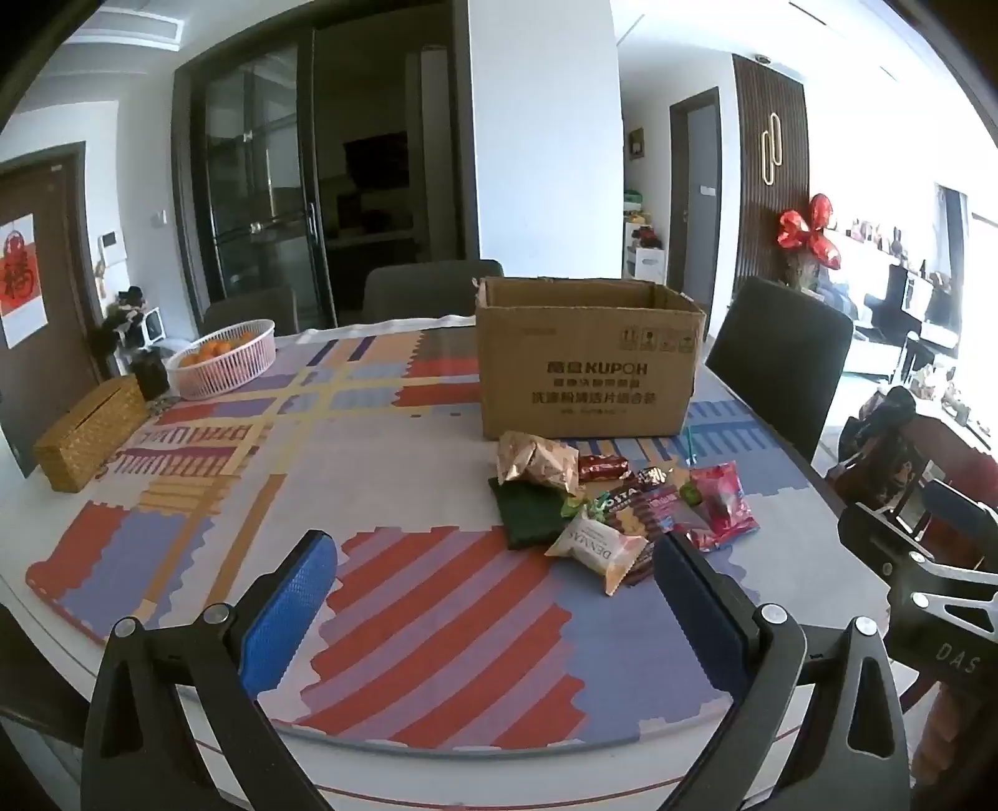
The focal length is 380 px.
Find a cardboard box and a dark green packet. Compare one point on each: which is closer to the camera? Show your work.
Cardboard box: pixel (591, 356), depth ≈ 36.3 cm
Dark green packet: pixel (528, 508), depth ≈ 32.4 cm
Comparison: 32.4 < 36.3
Closer to the camera: dark green packet
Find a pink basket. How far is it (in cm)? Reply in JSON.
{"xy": [209, 378], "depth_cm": 55.3}
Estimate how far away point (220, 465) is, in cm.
40.2
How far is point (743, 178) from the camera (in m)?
1.751
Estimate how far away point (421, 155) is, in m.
1.420
